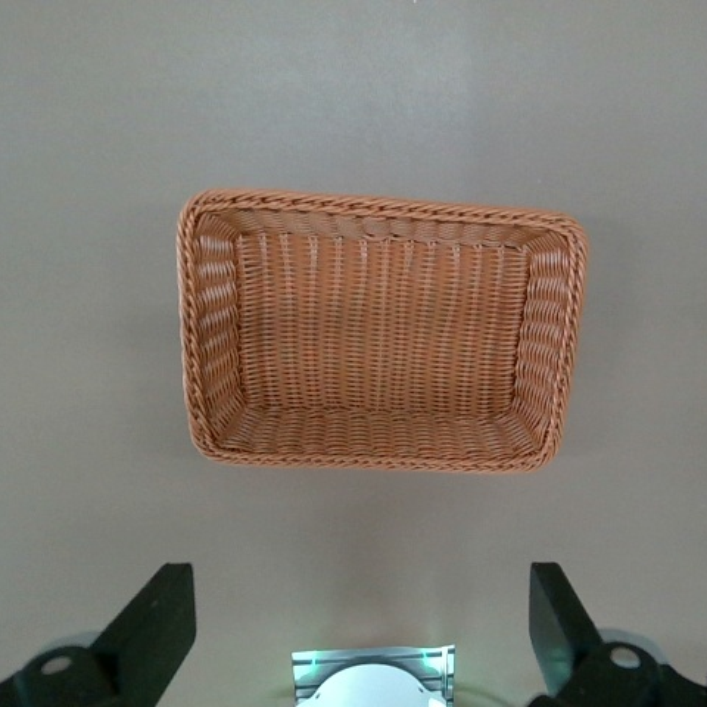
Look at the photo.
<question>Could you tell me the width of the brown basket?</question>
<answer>about 23.9 cm</answer>
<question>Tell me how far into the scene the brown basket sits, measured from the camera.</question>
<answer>about 55.3 cm</answer>
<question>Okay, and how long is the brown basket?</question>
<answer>about 34.3 cm</answer>
